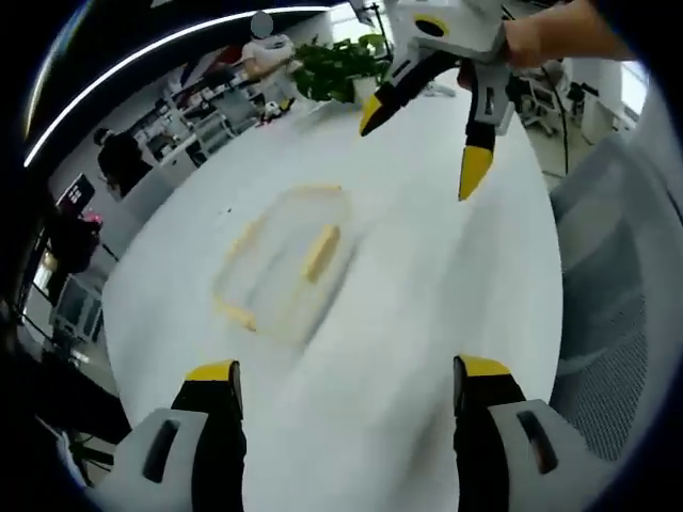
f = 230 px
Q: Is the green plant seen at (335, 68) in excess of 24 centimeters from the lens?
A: yes
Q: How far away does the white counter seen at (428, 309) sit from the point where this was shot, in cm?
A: 21.6
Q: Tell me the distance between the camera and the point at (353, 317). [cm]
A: 23.2
